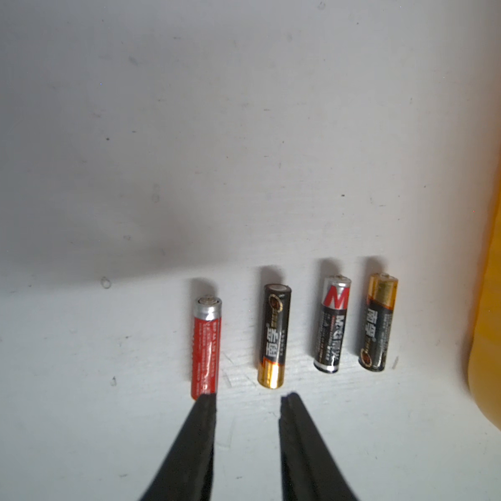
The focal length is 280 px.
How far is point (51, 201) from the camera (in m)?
0.12
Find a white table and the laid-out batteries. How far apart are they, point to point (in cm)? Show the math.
White table: pixel (48, 151), depth ≈ 12.2 cm
Laid-out batteries: pixel (330, 324), depth ≈ 14.5 cm
Offset across the image ≈ 15.0 cm
Depth offset = 14.5 - 12.2 = 2.3 cm
Distance = √(offset across the image² + depth offset²) = √(15.0² + 2.3²) = 15.2 cm
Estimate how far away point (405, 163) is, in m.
0.15
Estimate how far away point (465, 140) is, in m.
0.15
